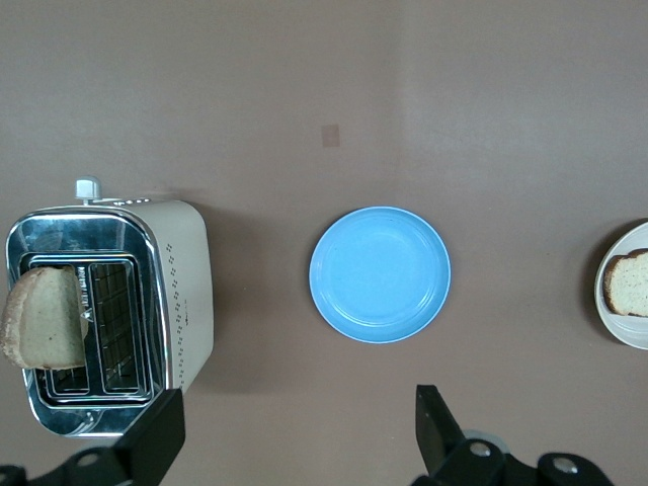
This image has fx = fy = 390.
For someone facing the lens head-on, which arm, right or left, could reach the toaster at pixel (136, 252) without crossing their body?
Right
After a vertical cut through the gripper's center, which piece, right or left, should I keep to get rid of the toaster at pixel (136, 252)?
Right
